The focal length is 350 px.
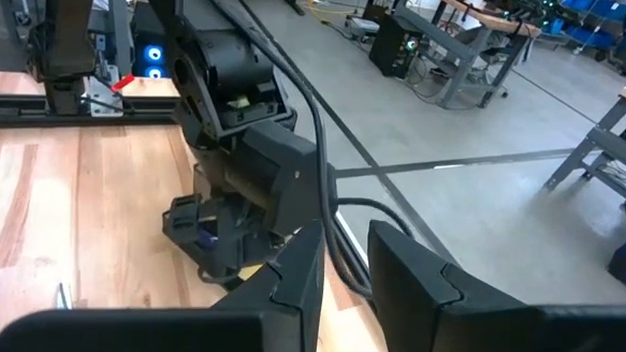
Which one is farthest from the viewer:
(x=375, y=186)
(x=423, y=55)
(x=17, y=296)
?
(x=423, y=55)

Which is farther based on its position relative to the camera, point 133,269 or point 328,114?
point 328,114

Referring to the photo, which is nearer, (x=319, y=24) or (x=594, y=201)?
(x=594, y=201)

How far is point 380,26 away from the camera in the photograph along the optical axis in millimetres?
3516

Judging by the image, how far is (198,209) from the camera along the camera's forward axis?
14.91 inches

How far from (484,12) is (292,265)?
3.390 metres

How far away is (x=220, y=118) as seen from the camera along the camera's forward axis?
26.4cm

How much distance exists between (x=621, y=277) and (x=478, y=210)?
83.6 cm

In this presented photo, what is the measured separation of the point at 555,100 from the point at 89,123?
498.2cm

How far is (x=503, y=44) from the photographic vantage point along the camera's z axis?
3047 millimetres

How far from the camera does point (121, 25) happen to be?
1440mm

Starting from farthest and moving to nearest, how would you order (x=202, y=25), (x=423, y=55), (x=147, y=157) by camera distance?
(x=423, y=55) → (x=147, y=157) → (x=202, y=25)

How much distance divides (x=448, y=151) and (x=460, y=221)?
767 mm

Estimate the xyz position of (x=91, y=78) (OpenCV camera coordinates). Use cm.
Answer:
(-40.3, -17.7, 64.1)

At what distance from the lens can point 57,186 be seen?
51.4 centimetres

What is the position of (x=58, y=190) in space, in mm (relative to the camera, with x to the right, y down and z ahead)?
(-369, 21, 510)

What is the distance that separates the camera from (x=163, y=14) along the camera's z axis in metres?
0.277

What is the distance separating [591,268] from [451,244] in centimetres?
88.2

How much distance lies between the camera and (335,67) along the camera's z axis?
3.351 meters

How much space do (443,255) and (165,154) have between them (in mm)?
1535

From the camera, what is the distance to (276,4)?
4472mm

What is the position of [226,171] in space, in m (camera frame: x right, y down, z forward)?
(-0.071, -0.004, 0.286)

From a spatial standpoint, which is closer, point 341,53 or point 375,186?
point 375,186
